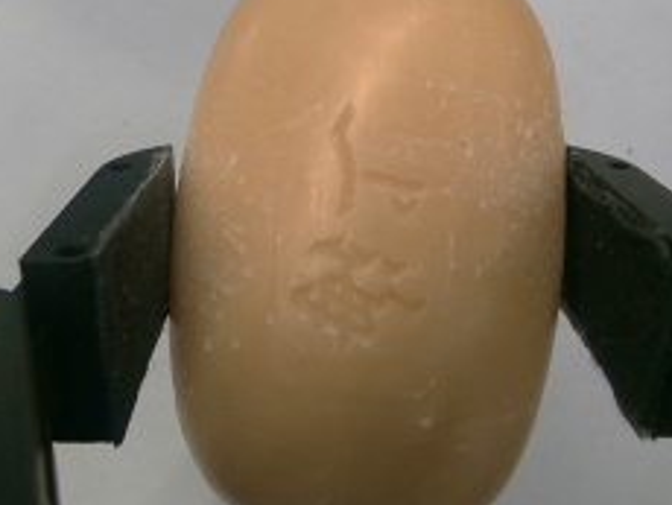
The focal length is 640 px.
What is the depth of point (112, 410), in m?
0.078
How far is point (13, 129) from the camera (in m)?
0.191
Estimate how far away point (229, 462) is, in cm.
8.6
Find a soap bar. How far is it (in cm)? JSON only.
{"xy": [366, 258], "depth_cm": 7.9}
